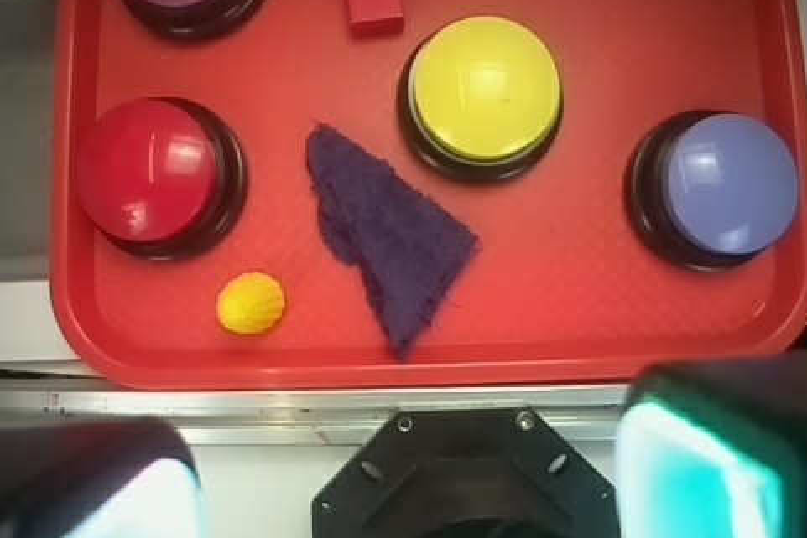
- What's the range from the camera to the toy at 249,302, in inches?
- 10.4 in
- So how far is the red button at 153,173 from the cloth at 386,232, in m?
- 0.117 m
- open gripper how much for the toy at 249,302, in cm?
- 3.4 cm
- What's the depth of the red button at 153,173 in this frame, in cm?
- 26.4 cm
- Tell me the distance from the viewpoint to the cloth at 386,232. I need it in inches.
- 11.0 in
